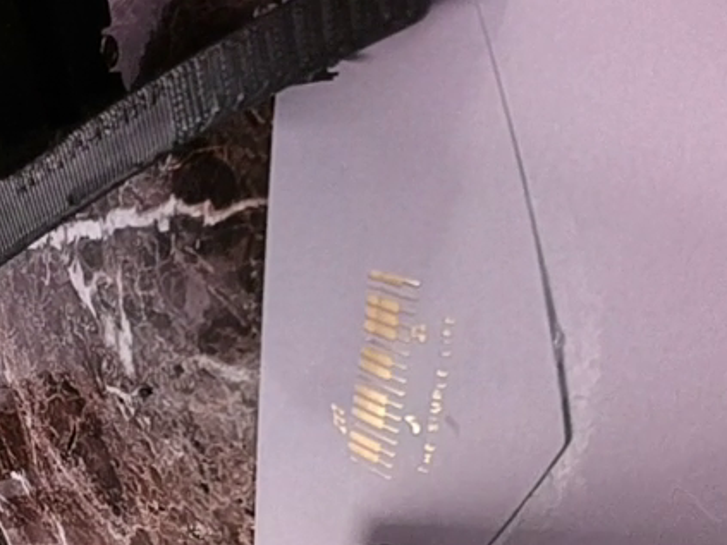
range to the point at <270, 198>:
0.10 meters
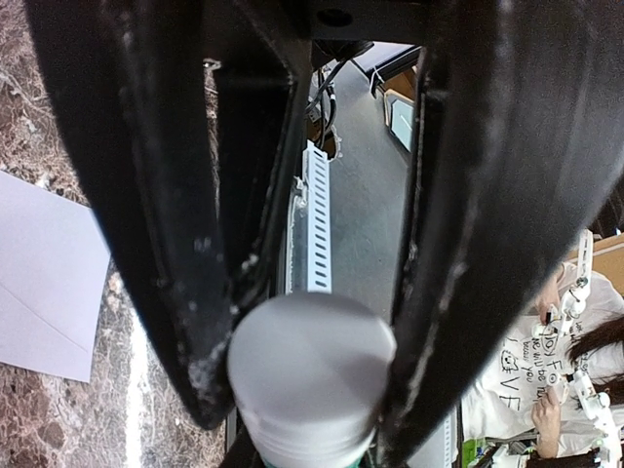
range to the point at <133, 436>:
0.17 meters
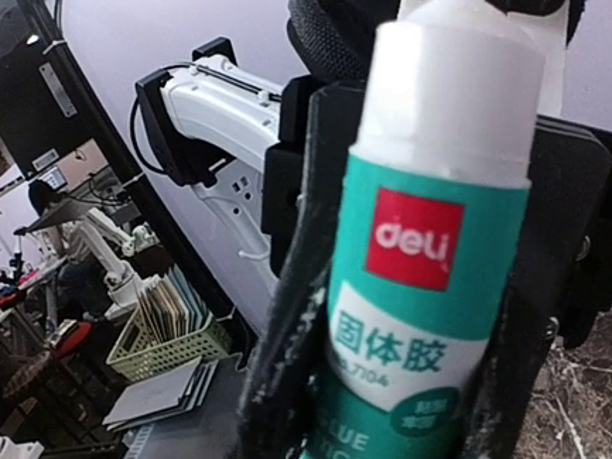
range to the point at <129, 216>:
0.95 meters
